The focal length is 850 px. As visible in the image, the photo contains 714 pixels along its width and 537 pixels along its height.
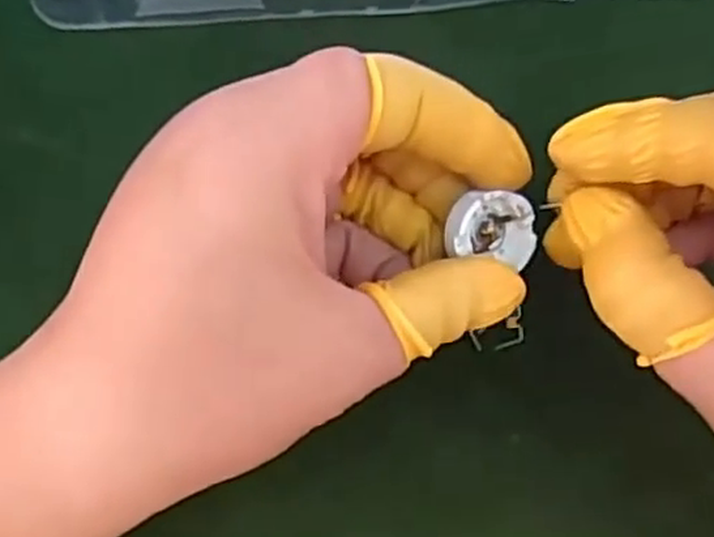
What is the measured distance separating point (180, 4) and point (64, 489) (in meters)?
0.147

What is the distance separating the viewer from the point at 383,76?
179 millimetres

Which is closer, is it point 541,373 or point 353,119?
point 353,119

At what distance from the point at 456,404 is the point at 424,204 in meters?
0.065

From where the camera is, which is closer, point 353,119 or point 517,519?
point 353,119

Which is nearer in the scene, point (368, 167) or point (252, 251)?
point (252, 251)

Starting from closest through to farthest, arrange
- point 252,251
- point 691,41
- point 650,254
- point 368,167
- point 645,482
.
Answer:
point 252,251 < point 650,254 < point 368,167 < point 645,482 < point 691,41

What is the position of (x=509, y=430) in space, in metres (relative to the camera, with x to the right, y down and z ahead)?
(0.044, 0.047, 0.254)

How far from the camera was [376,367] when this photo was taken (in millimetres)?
186

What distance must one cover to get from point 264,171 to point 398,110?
37mm

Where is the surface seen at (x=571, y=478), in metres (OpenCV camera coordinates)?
(0.062, 0.061, 0.254)

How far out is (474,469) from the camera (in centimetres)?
25.3

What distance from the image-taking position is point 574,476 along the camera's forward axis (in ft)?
0.831

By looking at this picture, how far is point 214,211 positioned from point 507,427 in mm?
131

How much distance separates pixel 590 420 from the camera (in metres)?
0.253

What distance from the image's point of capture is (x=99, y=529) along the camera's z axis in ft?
0.548

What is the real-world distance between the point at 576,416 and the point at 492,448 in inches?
1.02

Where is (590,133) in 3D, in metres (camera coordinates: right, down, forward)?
(0.050, -0.029, 0.185)

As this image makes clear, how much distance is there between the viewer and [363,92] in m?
0.176

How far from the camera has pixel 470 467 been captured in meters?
0.252

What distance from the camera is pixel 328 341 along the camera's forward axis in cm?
17.6

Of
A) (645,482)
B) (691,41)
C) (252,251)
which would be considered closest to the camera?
(252,251)

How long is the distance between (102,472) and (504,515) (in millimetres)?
135
